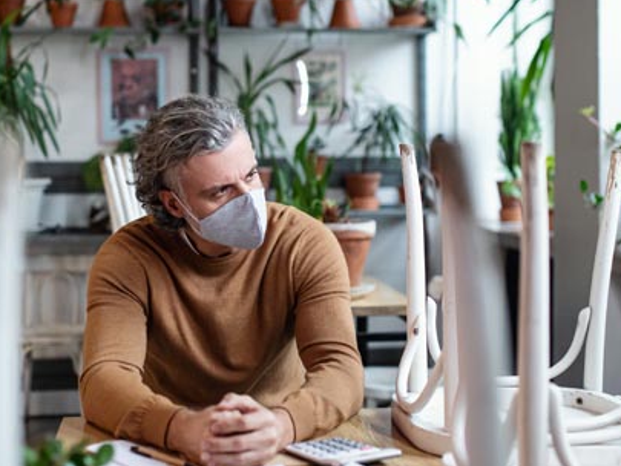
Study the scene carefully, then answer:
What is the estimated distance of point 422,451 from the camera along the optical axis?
151 cm

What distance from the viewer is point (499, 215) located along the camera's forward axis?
16.3 feet

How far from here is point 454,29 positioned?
5181 mm

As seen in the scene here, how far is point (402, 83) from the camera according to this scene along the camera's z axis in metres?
5.30

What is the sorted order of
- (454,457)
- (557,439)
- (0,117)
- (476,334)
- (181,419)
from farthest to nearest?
1. (0,117)
2. (181,419)
3. (454,457)
4. (557,439)
5. (476,334)

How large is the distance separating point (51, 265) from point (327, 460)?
12.4 feet

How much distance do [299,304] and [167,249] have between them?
26 centimetres

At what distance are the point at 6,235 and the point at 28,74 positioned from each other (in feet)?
14.4

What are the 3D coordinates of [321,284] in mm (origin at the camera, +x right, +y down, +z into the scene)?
(19, 92, 2013)

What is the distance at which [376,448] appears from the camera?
1.51 meters

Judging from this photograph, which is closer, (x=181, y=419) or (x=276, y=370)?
(x=181, y=419)

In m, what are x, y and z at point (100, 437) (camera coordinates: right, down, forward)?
(-0.31, 0.30, 1.65)

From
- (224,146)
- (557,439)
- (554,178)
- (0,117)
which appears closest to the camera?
(557,439)

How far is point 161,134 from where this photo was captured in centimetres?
205

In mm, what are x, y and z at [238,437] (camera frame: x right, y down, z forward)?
(-93, 264, 1447)

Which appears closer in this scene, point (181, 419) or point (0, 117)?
point (181, 419)

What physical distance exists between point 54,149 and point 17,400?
15.1 feet

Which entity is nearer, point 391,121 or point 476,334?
point 476,334

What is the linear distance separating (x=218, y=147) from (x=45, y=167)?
10.6 feet

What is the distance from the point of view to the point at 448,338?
4.44ft

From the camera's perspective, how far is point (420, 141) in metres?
5.26

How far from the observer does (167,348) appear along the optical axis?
6.72 feet

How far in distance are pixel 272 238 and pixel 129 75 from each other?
127 inches
